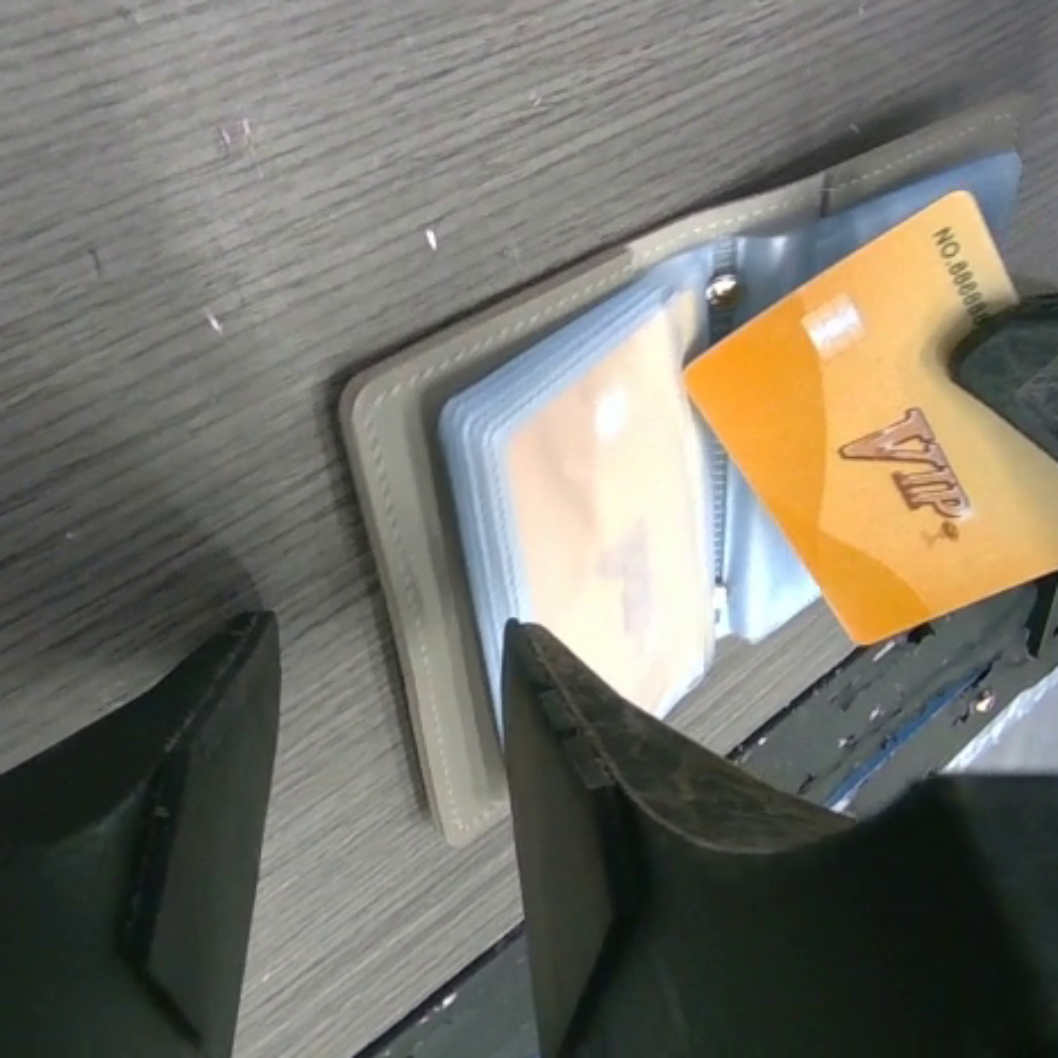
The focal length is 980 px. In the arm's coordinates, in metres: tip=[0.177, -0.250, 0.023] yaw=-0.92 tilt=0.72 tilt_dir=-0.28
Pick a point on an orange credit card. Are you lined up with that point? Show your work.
Orange credit card: at (927, 507)
Spot straight below the gripper: (337, 601)
Offset right in the picture ≈ 0.108 m
Offset up in the picture ≈ 0.002 m
Picture right, in the arm's axes = (cos(yaw), sin(yaw)) = (cos(-0.92), sin(-0.92)) = (0.606, -0.796)
Picture up, in the arm's axes = (-sin(yaw), cos(yaw)) = (0.796, 0.606)
Move = offset right · picture right + offset up · picture up = 0.108 · (0.606, -0.796) + 0.002 · (0.796, 0.606) = (0.067, -0.085) m
Target = tip + move = (0.177, -0.250) + (0.067, -0.085) = (0.244, -0.335) m
Length of the move = √(0.067² + (-0.085)²) = 0.108 m
Lined up (within 0.02 m)? 0.108 ≥ 0.02, so no
